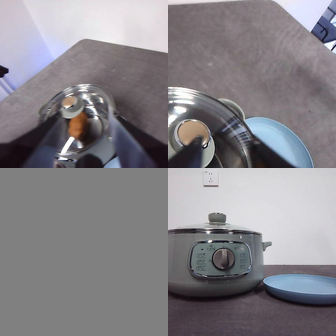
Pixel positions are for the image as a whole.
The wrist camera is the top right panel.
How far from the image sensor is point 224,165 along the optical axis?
0.411 m

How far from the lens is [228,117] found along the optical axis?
0.420m

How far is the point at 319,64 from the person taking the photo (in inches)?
36.88

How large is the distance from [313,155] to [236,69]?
311 mm

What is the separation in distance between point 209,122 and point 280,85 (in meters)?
0.385

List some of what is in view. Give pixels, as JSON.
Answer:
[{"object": "plate", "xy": [288, 148]}]

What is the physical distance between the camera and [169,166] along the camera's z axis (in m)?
0.100

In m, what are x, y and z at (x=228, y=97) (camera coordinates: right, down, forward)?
(-0.061, 0.035, 0.635)

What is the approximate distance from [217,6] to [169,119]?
65.6 cm

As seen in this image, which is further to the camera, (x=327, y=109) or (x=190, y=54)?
(x=327, y=109)

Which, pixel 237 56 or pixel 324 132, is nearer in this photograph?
pixel 324 132

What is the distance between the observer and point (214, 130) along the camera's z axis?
1.350ft

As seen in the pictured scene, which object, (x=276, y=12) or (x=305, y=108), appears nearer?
(x=305, y=108)

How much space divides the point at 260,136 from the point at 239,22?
49.6cm

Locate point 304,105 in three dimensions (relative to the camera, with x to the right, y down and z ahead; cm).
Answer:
(15.0, 6.3, 73.9)

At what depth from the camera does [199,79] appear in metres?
0.635

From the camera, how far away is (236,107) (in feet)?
1.574

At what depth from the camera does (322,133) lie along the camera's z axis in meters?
0.688
